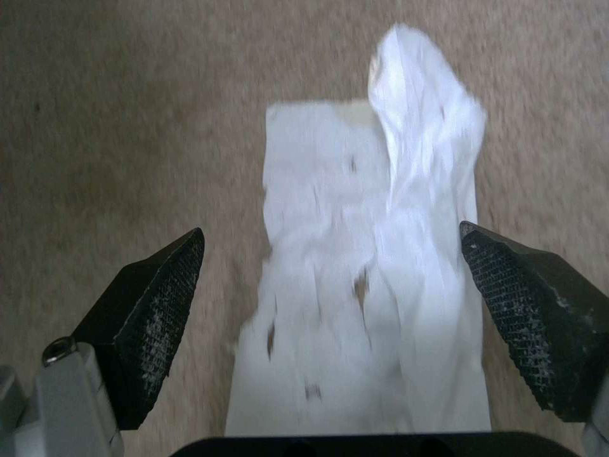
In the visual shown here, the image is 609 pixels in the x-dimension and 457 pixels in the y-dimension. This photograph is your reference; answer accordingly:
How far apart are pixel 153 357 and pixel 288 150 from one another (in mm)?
121

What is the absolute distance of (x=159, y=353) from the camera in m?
0.087

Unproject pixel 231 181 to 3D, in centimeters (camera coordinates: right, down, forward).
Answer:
(-4.5, -2.0, 18.6)

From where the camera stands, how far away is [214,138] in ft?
0.628

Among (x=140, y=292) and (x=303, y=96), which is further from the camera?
(x=303, y=96)

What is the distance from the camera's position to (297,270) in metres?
0.163

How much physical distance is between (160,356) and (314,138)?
0.125 m

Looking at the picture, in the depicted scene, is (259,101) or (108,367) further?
(259,101)

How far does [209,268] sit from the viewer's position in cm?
17.4

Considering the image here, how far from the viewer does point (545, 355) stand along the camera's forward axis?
3.29 inches

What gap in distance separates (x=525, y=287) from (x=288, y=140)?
0.132 m

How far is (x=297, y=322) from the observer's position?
0.506 ft

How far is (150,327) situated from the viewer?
82 mm

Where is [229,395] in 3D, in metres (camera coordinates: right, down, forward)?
(-0.039, 0.065, 0.156)

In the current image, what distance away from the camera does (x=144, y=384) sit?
79mm

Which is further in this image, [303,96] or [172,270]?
[303,96]

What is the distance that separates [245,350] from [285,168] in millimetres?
79

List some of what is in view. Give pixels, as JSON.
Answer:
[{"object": "wrinkled paper sheet", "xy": [375, 266]}]
